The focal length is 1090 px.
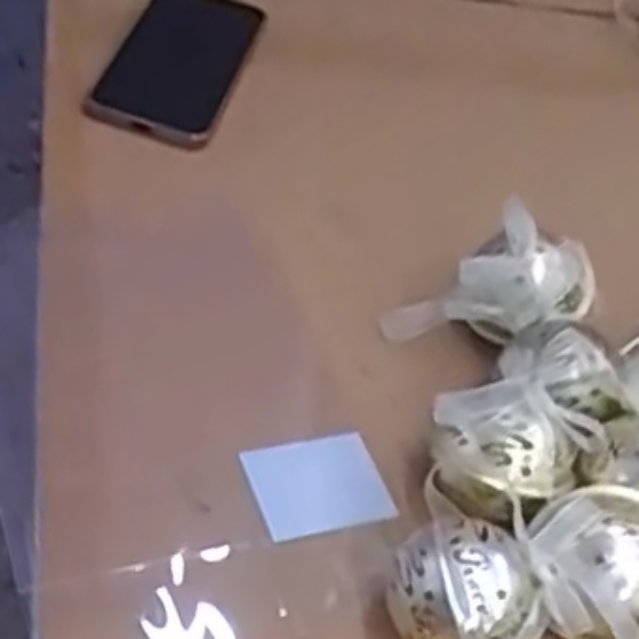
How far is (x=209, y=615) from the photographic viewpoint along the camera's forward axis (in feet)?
1.309

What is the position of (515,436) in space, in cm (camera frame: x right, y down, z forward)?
(7.6, 4.7, 43.4)

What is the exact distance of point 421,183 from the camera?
26.45 inches

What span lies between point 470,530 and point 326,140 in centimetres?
33.0

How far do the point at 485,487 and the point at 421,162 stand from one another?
290 mm

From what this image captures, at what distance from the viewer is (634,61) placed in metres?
0.794

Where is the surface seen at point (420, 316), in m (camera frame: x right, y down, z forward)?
(0.047, -0.001, 0.526)

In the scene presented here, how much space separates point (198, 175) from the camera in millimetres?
583

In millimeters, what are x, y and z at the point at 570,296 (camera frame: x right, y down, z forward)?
(114, -10, 516)

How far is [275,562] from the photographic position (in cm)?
42.5

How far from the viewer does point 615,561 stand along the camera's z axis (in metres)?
0.404

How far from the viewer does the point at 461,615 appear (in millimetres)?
391

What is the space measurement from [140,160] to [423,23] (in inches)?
10.64

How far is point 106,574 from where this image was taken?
1.326 feet

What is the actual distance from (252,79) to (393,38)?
0.418ft

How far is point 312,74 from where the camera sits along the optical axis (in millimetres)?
685
